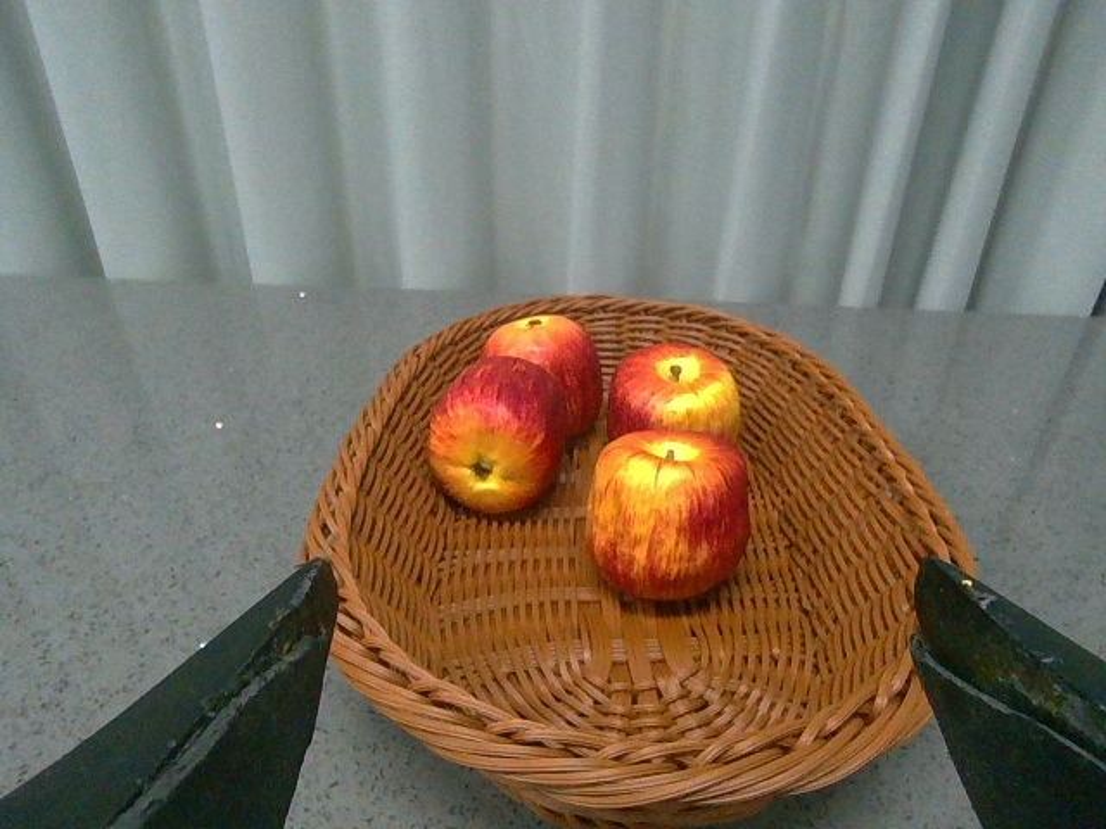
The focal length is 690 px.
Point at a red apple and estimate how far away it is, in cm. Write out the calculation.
Location: (502, 415)
Endpoints: (496, 356), (496, 512)
Apparent size = 512 - 356 = 156 px
Actual size ≈ 7.5 cm
Depth = focal length · actual size / apparent size = 690 · 7.5 / 156 = 33.2 cm
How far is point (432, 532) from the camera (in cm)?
32.0
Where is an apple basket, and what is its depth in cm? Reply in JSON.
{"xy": [612, 708], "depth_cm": 24.6}
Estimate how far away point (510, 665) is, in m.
0.260
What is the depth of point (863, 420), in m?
0.316
